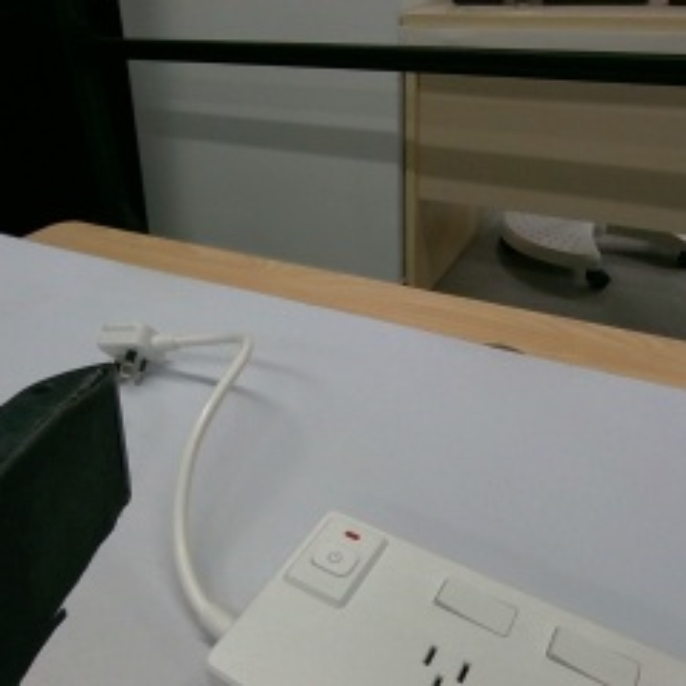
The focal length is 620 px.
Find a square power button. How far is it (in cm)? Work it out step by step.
Pixel: (335, 561)
Endpoints: (312, 593), (357, 527)
Span in pixels = √((357 − 312)² + (593 − 527)²) = 80 px
True span ≈ 3.4 cm
Depth = focal length × true span ÷ span in pixels = 620 × 3.4 ÷ 80 = 26.4 cm
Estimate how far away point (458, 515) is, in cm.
30.5
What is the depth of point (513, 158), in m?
1.402
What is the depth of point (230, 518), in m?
0.307
